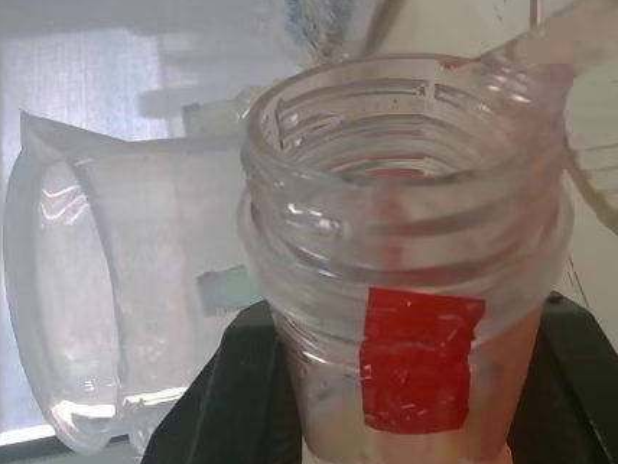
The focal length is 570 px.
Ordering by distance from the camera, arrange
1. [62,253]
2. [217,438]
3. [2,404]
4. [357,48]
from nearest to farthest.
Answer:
[217,438] → [62,253] → [357,48] → [2,404]

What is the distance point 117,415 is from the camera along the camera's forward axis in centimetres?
31.3

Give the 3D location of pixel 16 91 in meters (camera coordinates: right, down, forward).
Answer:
(-0.430, -0.206, 0.867)

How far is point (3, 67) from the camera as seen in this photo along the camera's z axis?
0.873m

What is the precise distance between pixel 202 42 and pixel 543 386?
899 mm

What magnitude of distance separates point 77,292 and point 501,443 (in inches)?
10.23

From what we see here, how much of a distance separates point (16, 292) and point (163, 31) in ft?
2.281

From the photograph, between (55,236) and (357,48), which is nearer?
(55,236)

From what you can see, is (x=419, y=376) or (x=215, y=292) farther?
(x=215, y=292)

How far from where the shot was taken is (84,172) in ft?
1.051

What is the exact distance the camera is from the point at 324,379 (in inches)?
2.66

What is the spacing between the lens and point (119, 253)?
297 millimetres

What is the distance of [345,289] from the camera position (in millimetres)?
63

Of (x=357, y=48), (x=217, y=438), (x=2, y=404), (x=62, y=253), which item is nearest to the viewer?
(x=217, y=438)

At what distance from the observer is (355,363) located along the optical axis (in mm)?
64

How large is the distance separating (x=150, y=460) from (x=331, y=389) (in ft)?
0.070

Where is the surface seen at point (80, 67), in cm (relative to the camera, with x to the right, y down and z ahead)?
(-33.9, -24.4, 87.3)

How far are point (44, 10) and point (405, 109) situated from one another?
38.00 inches

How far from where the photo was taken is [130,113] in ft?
2.827

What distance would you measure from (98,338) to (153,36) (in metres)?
0.703

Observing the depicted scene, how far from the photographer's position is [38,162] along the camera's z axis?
0.320m

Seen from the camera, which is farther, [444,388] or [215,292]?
[215,292]

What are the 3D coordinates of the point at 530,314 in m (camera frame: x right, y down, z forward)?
(0.027, 0.010, 0.067)
